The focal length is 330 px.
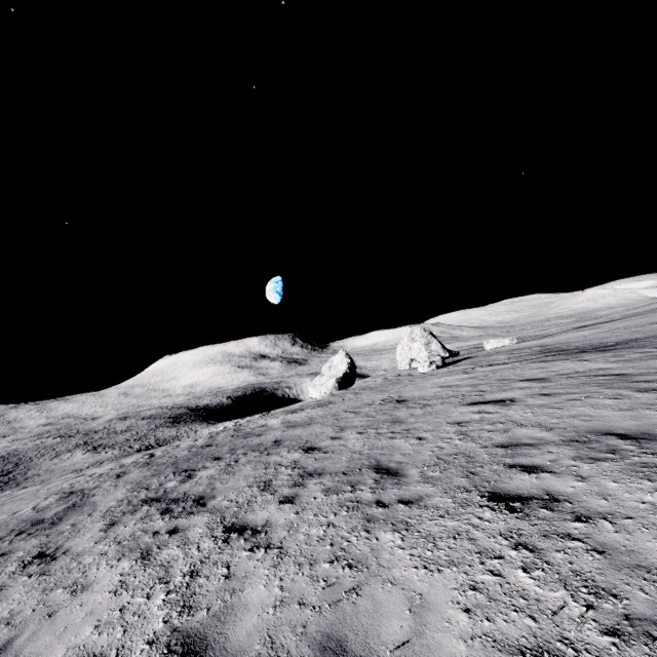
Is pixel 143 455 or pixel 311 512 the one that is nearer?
pixel 311 512

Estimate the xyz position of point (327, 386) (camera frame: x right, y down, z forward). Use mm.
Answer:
(-65, 7394, 41875)

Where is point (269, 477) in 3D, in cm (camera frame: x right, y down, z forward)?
(-136, 343, 755)

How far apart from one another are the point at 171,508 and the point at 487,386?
434 inches

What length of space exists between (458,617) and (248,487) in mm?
5327

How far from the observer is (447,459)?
6.27m

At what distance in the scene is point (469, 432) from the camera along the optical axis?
7.51 meters

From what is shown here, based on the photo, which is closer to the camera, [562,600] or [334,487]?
[562,600]

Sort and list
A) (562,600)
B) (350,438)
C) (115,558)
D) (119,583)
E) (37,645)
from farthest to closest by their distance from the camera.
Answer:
(350,438)
(115,558)
(119,583)
(37,645)
(562,600)

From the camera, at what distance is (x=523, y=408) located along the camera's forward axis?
840 centimetres

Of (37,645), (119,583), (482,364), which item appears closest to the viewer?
(37,645)

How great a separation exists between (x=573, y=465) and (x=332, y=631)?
4189 mm

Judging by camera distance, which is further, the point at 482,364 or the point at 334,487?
the point at 482,364

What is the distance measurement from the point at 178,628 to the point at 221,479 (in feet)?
16.6

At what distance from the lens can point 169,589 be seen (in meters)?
4.16

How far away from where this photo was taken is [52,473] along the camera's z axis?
5916cm

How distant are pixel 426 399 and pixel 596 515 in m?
9.25

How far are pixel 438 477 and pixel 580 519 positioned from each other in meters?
2.10

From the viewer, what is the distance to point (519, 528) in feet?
12.4

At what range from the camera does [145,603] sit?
4016 mm

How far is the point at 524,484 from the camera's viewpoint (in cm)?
470

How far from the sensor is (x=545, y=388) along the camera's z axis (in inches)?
391

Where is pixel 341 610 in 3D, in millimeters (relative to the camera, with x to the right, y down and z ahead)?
(125, 2744, 3199)
